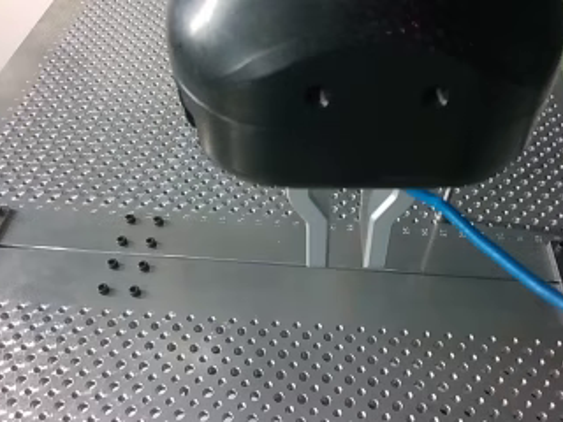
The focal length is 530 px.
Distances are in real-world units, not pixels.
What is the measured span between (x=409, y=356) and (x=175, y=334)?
0.697ft

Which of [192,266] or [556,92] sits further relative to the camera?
[556,92]

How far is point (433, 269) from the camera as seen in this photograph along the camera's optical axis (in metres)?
0.53

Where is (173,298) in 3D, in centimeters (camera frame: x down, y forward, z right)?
(8.4, 51.7, -10.4)

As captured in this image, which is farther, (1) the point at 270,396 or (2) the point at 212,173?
(2) the point at 212,173

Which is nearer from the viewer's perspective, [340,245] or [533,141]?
[340,245]

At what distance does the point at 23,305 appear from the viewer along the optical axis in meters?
0.52

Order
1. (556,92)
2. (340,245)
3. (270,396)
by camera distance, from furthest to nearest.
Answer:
1. (556,92)
2. (340,245)
3. (270,396)

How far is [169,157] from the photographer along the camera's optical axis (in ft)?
2.14

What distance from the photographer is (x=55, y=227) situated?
57.8 cm

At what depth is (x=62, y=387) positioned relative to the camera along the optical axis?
0.46m

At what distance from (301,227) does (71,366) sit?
0.26m

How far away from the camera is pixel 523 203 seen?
594mm

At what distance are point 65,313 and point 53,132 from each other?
27.4cm

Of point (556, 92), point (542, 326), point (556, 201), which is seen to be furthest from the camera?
point (556, 92)

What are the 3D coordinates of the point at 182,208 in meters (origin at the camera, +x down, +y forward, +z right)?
(-0.003, 0.596, -0.109)

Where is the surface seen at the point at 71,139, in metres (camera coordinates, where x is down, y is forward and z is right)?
(-0.087, 0.674, -0.257)

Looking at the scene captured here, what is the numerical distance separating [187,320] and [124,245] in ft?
0.39

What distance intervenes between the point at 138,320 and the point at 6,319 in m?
0.12

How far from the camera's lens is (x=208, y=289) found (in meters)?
0.52

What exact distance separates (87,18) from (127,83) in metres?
0.20

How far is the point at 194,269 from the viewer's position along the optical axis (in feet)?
1.77

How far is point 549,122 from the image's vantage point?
687 millimetres
